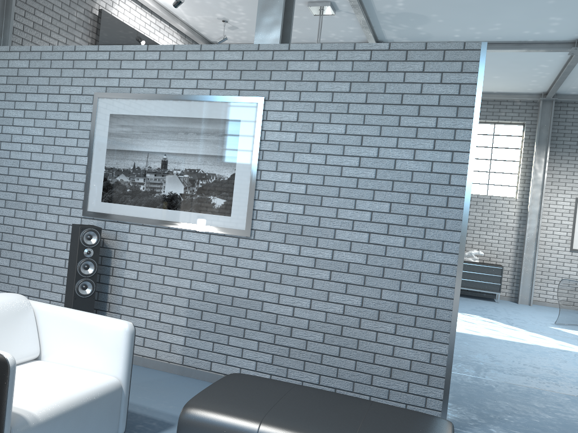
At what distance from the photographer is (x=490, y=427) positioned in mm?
3385

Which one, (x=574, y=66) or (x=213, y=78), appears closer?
(x=213, y=78)

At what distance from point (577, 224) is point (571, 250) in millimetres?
498

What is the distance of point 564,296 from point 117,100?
709cm

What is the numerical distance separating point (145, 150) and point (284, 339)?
1.79 m

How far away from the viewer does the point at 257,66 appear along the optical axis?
3.63 metres

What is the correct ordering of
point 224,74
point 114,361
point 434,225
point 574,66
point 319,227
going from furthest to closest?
point 574,66, point 224,74, point 319,227, point 434,225, point 114,361

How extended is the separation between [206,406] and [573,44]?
22.7ft

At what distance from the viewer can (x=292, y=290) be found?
3.51 m

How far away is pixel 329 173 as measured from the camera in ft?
11.3

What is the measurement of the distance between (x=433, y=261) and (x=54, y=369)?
2.28m

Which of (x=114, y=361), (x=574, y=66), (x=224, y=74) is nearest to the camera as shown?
(x=114, y=361)

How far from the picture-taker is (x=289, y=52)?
3552 millimetres

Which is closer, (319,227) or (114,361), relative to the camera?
(114,361)

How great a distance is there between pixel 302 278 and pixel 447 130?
1372mm

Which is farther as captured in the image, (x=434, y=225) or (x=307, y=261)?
(x=307, y=261)

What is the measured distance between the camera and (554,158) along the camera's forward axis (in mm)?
9554

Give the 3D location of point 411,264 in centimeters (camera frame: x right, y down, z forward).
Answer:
(80, 31, 325)

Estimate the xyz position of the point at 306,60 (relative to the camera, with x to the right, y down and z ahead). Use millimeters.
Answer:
(121, -1099, 3512)

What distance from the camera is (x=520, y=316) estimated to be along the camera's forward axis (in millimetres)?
8103

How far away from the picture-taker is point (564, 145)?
31.2ft

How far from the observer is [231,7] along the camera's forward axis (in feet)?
22.5

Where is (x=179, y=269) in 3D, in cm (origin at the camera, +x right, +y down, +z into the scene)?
(-83, 40, 380)
